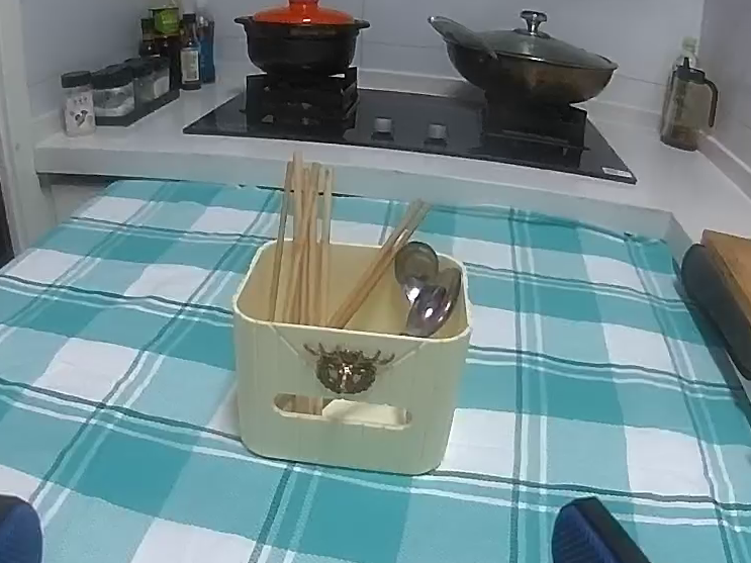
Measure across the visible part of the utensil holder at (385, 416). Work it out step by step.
Physical size ≈ 15.1 cm
Edges: (236, 353), (462, 366)
Apparent size = √((462 − 236)² + (366 − 353)²) = 226 px
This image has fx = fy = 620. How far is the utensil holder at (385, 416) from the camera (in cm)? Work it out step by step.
Depth = focal length × physical size ÷ apparent size = 620 × 15.1 ÷ 226 = 41.4 cm
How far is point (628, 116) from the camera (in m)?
1.207
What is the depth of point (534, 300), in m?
0.653
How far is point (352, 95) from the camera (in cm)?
113.7
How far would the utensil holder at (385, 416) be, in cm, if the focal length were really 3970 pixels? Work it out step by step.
Depth = focal length × physical size ÷ apparent size = 3970 × 15.1 ÷ 226 = 265.3 cm
